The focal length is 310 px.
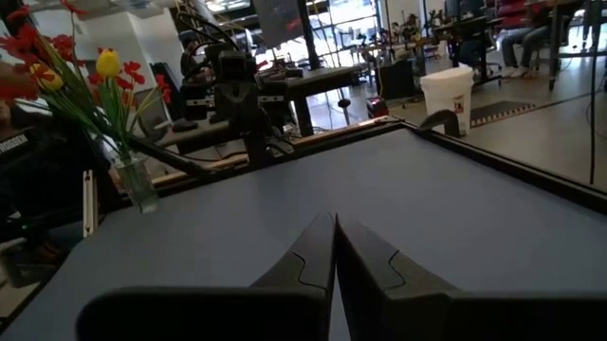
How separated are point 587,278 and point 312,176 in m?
0.438

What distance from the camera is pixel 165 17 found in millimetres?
4928

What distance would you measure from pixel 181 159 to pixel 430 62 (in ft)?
17.529

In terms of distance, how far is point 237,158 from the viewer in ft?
2.659

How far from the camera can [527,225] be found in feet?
1.134

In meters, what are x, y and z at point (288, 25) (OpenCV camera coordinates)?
(-0.065, -0.550, 1.147)

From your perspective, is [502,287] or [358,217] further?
[358,217]

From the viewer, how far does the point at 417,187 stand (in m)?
0.486

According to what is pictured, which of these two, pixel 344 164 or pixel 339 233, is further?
pixel 344 164

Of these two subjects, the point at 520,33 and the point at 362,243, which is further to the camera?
the point at 520,33

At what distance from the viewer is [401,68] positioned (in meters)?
4.976

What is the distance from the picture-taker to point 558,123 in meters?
2.756

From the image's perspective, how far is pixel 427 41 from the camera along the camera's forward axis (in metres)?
4.691

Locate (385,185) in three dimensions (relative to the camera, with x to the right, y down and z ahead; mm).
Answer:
(133, 22, 518)

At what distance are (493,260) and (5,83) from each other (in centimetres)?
75.0

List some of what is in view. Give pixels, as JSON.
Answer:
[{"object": "clear glass vase", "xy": [142, 189]}]

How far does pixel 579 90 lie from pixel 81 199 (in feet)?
15.119

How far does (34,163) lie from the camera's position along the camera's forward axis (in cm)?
70.3
